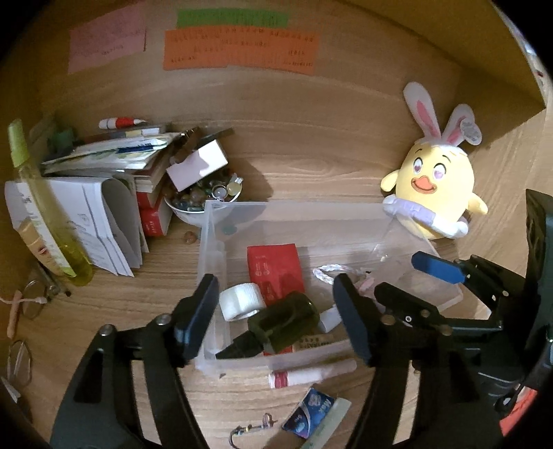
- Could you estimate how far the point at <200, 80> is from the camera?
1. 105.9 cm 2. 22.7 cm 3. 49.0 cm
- 2.
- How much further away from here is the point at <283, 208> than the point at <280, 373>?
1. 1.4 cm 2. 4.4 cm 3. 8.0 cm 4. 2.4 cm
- 3.
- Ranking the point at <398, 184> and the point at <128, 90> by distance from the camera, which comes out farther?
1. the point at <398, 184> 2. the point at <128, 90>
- 1.
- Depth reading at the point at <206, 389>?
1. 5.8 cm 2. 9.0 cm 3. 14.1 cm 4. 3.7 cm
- 3.
